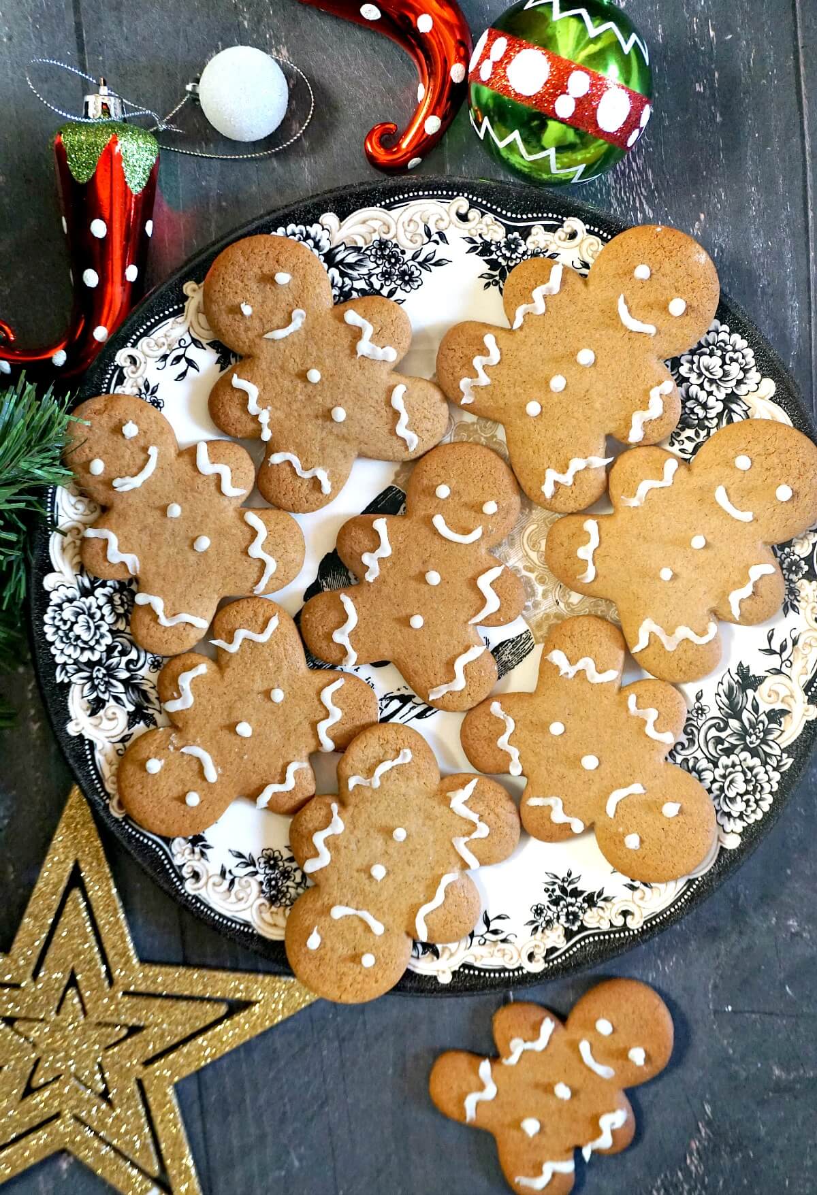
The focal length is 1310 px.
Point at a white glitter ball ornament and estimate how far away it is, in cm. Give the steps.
Position in the image: (243, 93)
Opposite edges: (229, 49), (260, 140)
Span in pixels = √((260 - 229)² + (140 - 49)²) = 96 px
Actual span ≈ 3.3 cm
Distance from the camera = focal length · actual span / span in pixels = 1310 · 3.3 / 96 = 45.0 cm
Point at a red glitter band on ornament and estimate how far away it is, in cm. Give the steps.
Position in the image: (559, 88)
Opposite edges: (475, 48), (645, 127)
Span in pixels = √((645 - 475)² + (127 - 48)²) = 187 px
Actual span ≈ 6.0 cm
Distance from the camera = focal length · actual span / span in pixels = 1310 · 6.0 / 187 = 42.0 cm
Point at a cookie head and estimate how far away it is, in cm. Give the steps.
Position in the image: (658, 286)
Opposite edges: (614, 237), (702, 333)
Span in pixels = √((702 - 614)² + (333 - 237)²) = 130 px
Actual span ≈ 4.5 cm
Distance from the camera = focal length · actual span / span in pixels = 1310 · 4.5 / 130 = 45.3 cm
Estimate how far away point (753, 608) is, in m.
0.46
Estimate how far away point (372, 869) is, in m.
0.46
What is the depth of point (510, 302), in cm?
45.9
